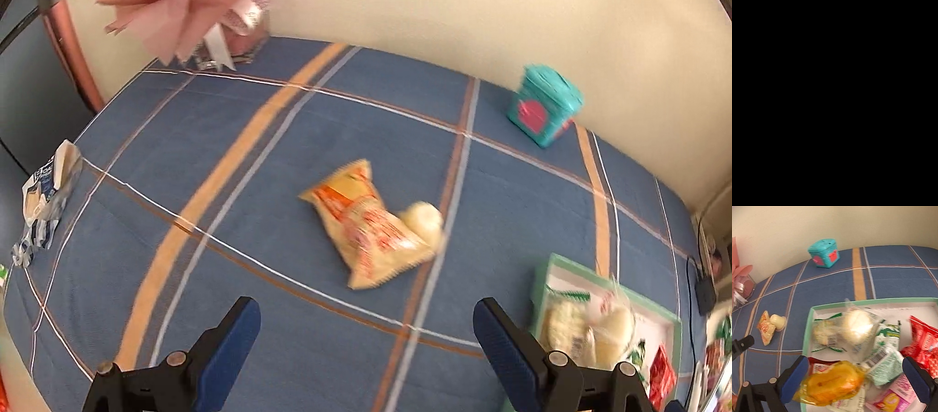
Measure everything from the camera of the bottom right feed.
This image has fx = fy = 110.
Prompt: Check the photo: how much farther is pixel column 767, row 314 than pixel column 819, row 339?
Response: 10.4 cm

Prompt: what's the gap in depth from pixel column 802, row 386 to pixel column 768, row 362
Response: 12.2 cm

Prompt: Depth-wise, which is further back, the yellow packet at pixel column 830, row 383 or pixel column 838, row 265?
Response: pixel column 838, row 265

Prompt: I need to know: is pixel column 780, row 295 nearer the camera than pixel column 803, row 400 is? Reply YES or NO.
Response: NO

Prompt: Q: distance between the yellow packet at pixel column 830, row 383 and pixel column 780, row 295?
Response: 34.3 cm

